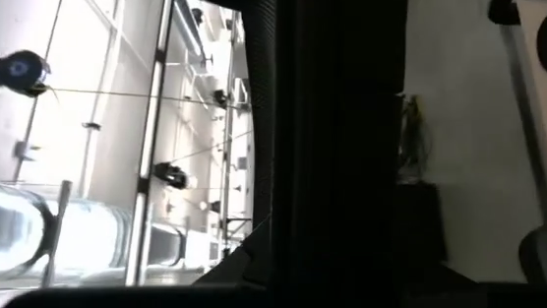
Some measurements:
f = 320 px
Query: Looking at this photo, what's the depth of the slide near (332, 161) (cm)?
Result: 6.4 cm
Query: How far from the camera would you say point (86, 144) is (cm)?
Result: 282.3 cm
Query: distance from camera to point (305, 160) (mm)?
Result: 64 mm
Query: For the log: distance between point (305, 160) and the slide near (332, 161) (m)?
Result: 0.005 m
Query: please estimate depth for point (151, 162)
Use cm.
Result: 277.8 cm
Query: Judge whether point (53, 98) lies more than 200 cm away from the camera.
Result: Yes
